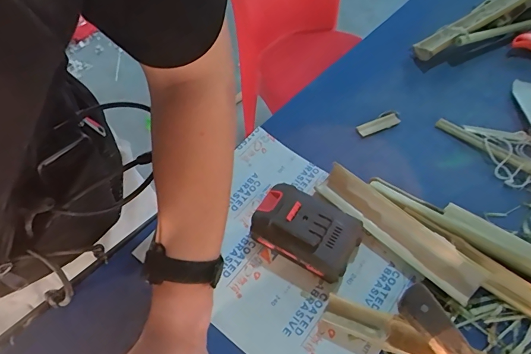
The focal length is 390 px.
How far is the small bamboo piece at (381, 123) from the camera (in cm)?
53.6
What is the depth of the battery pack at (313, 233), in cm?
44.0
